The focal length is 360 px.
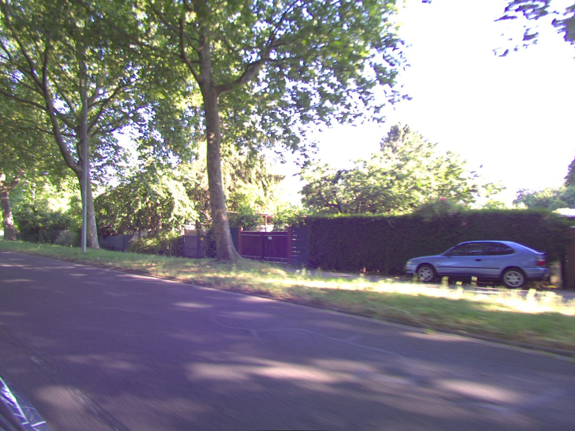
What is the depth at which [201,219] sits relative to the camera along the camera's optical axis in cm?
2477

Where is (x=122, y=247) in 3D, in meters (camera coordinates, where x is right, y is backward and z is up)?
(-13.65, -29.92, -2.57)

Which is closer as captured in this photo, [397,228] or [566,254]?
[566,254]

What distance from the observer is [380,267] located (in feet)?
48.8

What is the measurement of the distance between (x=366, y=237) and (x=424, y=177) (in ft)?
15.2

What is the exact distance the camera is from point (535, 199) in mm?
73398

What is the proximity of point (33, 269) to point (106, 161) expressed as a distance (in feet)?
41.3

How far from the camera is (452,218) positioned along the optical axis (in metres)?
13.0

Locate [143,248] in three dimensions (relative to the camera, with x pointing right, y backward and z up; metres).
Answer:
(-10.10, -25.34, -2.22)

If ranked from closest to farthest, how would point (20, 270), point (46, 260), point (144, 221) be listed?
point (20, 270) < point (46, 260) < point (144, 221)

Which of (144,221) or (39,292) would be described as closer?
(39,292)

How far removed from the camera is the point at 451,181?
1706cm

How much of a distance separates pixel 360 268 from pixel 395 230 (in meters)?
2.32

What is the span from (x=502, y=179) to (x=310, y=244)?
957cm

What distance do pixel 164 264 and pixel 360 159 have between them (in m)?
10.1

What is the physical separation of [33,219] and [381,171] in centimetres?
4150

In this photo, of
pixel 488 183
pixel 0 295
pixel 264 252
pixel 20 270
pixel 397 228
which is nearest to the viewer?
pixel 0 295

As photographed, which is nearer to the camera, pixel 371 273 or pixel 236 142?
pixel 371 273

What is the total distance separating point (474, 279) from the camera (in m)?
11.0

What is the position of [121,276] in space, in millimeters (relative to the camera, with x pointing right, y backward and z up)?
(-4566, -9987, -1646)

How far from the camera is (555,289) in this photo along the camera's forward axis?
10659 millimetres

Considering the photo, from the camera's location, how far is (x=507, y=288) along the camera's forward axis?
402 inches

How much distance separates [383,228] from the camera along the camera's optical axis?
575 inches
